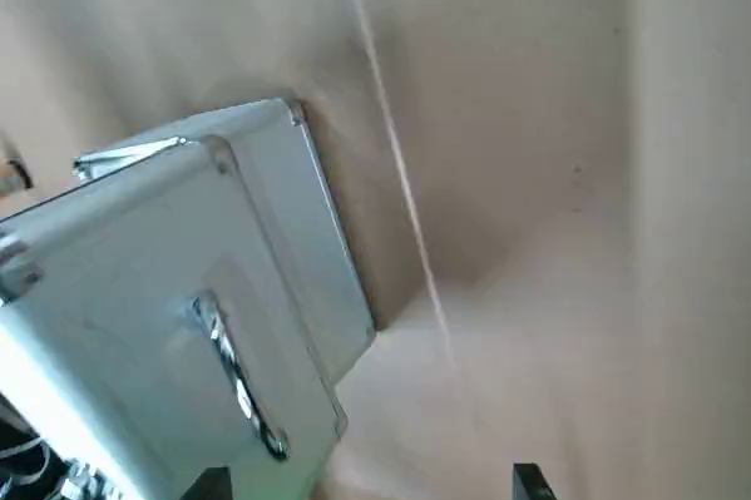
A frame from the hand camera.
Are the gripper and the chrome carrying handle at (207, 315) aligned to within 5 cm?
no

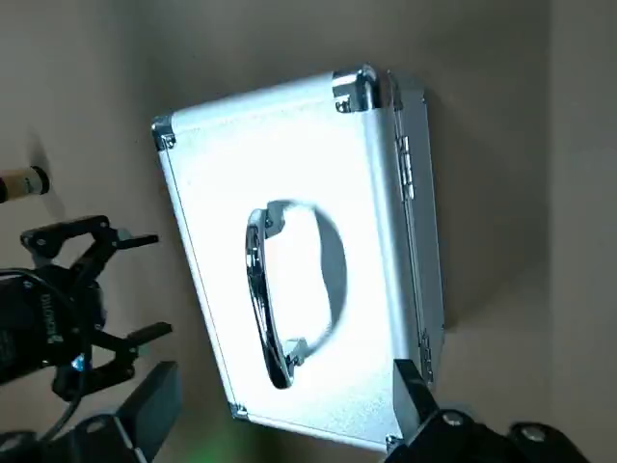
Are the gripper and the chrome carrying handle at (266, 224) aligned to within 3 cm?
no

